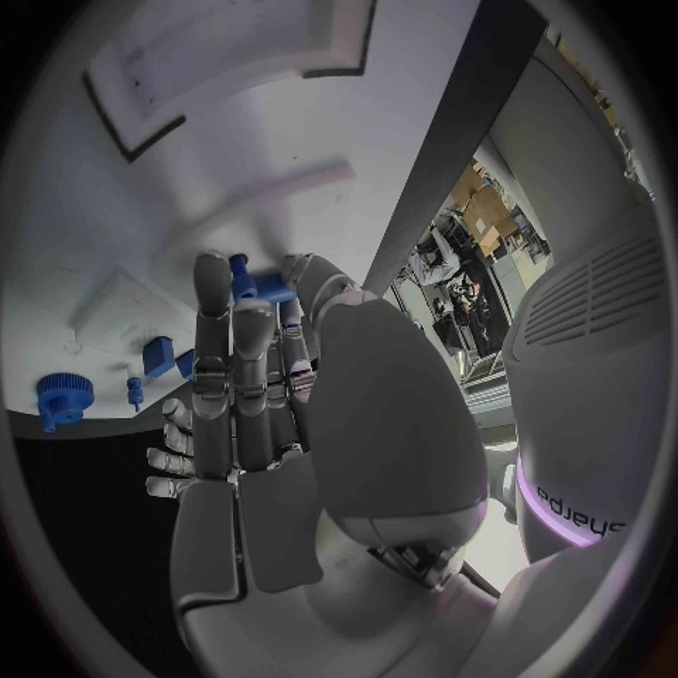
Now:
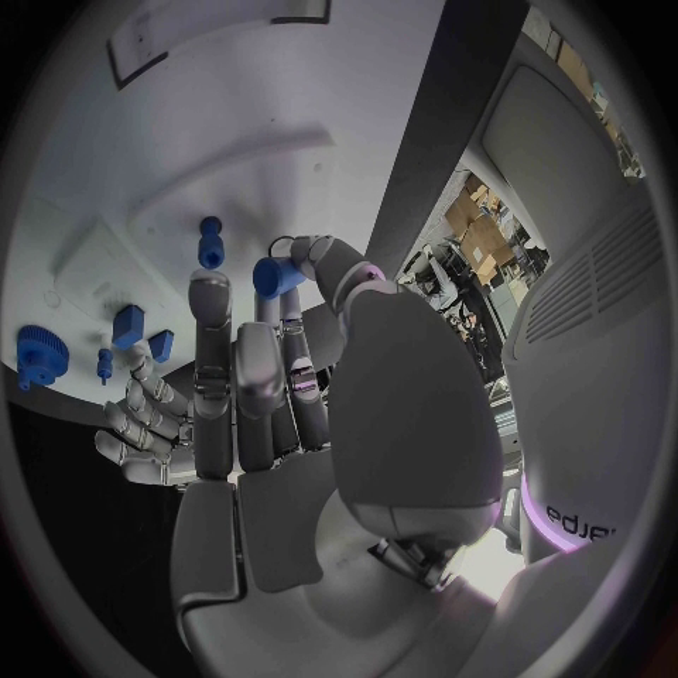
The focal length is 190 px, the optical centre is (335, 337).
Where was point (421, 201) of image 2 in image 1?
[430, 202]
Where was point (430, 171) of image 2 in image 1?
[440, 177]
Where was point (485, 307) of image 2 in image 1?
[487, 277]
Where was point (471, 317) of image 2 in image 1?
[474, 285]
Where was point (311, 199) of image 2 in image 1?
[330, 223]
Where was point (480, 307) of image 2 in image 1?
[483, 277]
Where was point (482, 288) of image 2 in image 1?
[485, 259]
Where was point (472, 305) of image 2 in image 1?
[475, 276]
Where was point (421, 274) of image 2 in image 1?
[423, 245]
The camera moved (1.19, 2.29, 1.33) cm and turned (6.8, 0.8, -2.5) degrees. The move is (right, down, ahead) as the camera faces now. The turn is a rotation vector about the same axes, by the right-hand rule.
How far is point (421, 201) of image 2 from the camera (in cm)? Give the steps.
In image 1: (430, 202)
Lens distortion: too large to triangulate
Depth ≈ 15.6 cm
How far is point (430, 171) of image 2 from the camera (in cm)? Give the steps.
In image 1: (440, 177)
Lens distortion: too large to triangulate
Depth ≈ 12.7 cm
